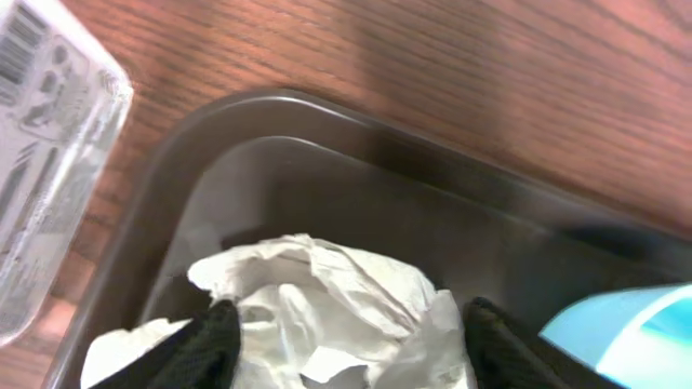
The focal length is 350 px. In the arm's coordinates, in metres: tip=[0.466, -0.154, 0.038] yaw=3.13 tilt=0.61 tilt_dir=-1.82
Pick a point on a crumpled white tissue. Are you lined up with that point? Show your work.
Crumpled white tissue: pixel (325, 285)
Where the gripper would land if lowered straight down: (337, 309)
Offset right in the picture ≈ -0.004 m
Offset up in the picture ≈ 0.007 m
Picture right, in the arm's axes = (cos(yaw), sin(yaw)) = (cos(3.13), sin(3.13)) = (-1.000, 0.012)
Picture up, in the arm's axes = (-sin(yaw), cos(yaw)) = (-0.012, -1.000)
Move = offset right × picture right + offset up × picture up = -0.004 × (-1.000, 0.012) + 0.007 × (-0.012, -1.000) = (0.004, -0.007) m
New position = tip + move = (0.466, -0.154) + (0.004, -0.007) = (0.470, -0.161) m
Length of the move = √(0.004² + (-0.007)²) = 0.008 m
Lined up (within 0.02 m)? 0.008 < 0.02, so yes
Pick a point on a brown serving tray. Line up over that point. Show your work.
Brown serving tray: pixel (357, 130)
Where the gripper would land if lowered straight down: (337, 309)
Offset right in the picture ≈ 0.009 m
Offset up in the picture ≈ 0.064 m
Picture right, in the arm's axes = (cos(yaw), sin(yaw)) = (cos(3.13), sin(3.13)) = (-1.000, 0.012)
Picture up, in the arm's axes = (-sin(yaw), cos(yaw)) = (-0.012, -1.000)
Move = offset right × picture right + offset up × picture up = 0.009 × (-1.000, 0.012) + 0.064 × (-0.012, -1.000) = (-0.010, -0.064) m
New position = tip + move = (0.466, -0.154) + (-0.010, -0.064) = (0.456, -0.218) m
Length of the move = √((-0.010)² + (-0.064)²) = 0.065 m
Lined up already (within 0.02 m)? 0.065 ≥ 0.02, so no
